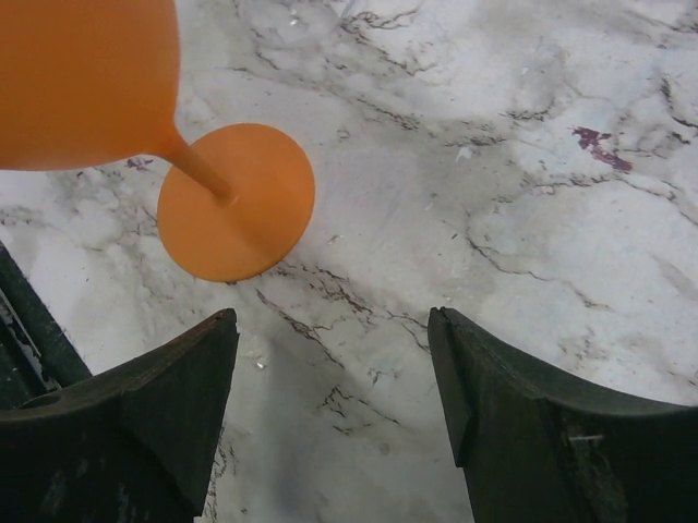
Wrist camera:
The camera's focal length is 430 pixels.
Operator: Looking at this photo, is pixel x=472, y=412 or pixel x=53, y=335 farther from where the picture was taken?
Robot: pixel x=53, y=335
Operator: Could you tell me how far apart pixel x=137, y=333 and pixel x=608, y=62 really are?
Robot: 22.5 cm
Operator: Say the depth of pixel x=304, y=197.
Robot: 18.1 cm
